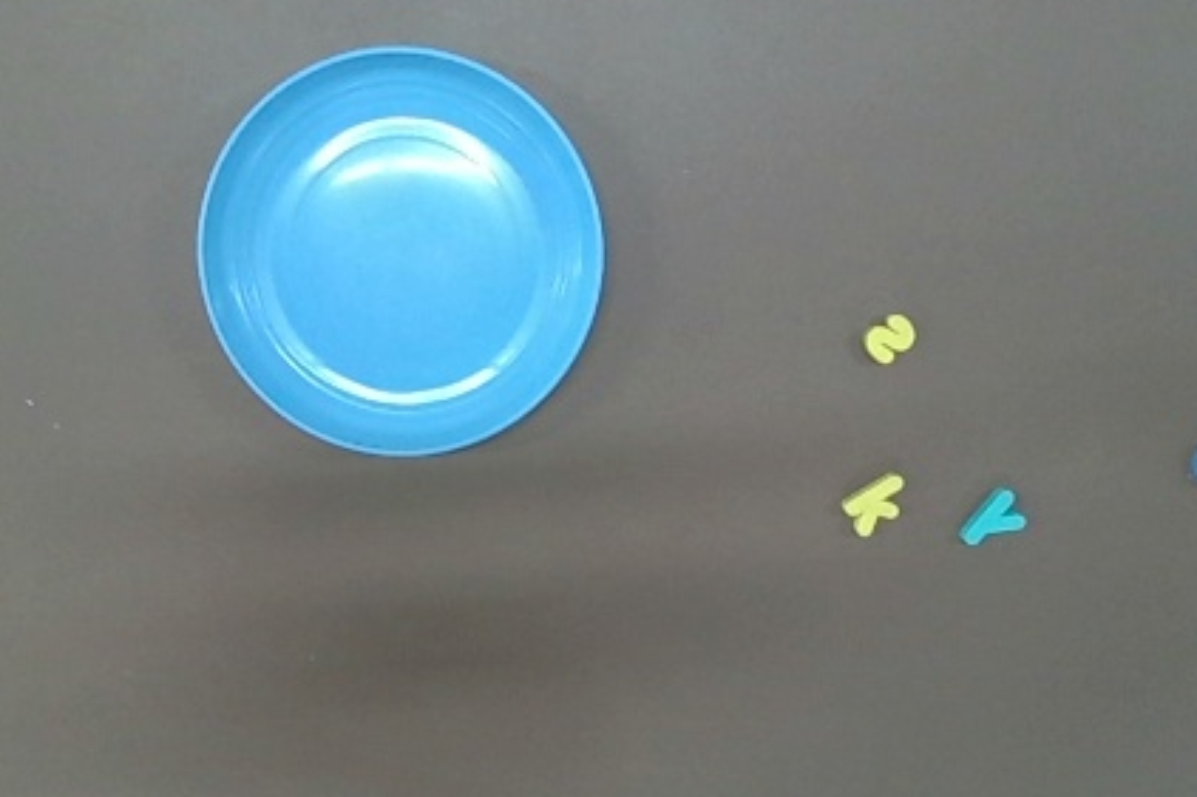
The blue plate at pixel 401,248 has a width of 19.7 cm.
